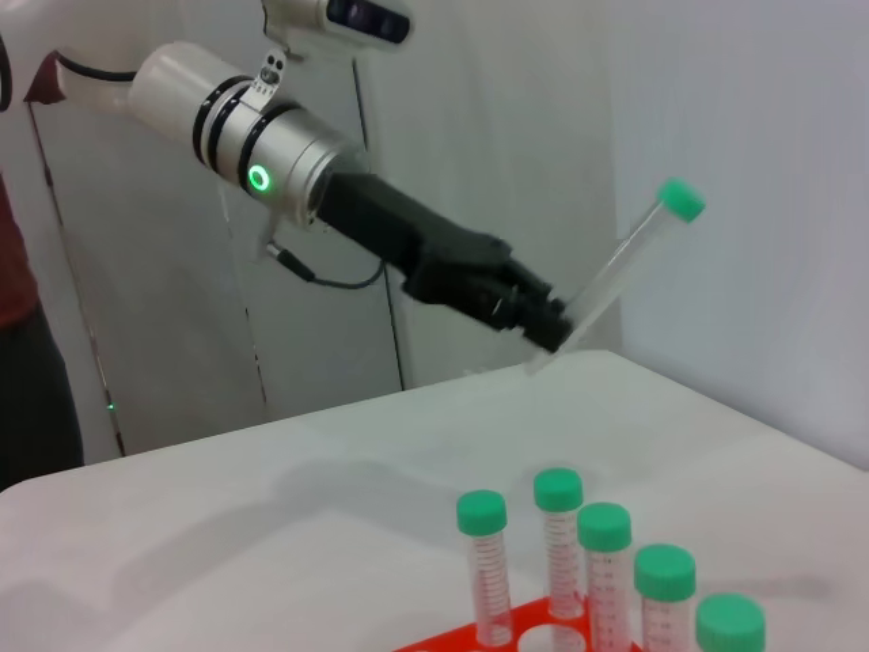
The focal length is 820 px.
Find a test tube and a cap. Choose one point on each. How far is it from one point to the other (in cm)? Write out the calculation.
Test tube: pixel (666, 571), depth ≈ 29.2 cm
Cap: pixel (731, 624), depth ≈ 25.9 cm
Offset across the image ≈ 1.3 cm
Depth offset = 29.2 - 25.9 = 3.3 cm
Total distance = √(offset across the image² + depth offset²) = √(1.3² + 3.3²) = 3.5 cm
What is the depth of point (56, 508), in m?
0.676
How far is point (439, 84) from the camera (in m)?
1.729
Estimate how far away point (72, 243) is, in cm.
216.1
